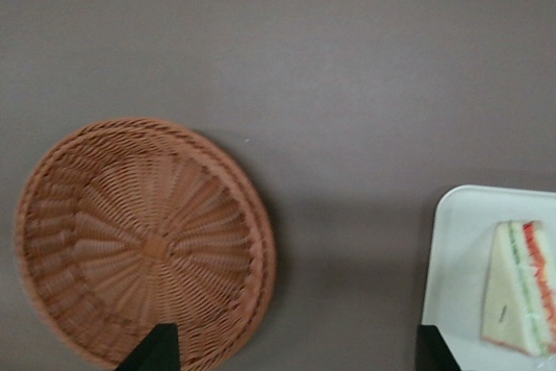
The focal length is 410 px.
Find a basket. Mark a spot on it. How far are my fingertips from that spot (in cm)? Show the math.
Where the fingertips would meet: at (300, 329), depth ~ 16.3 cm
Basket: at (142, 242), depth ~ 47.4 cm
Ahead = object depth - fingertip depth = 47.4 - 16.3 = 31.1 cm
Right of the fingertips ~ -21.0 cm
Down from the fingertips ~ -0.3 cm
Distance = sqrt(ahead**2 + right**2 + down**2) = sqrt(31.1**2 + (-21.0)**2 + (-0.3)**2) = 37.5 cm
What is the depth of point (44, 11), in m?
0.457
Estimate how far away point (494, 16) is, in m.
0.424
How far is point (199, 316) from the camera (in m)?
0.479
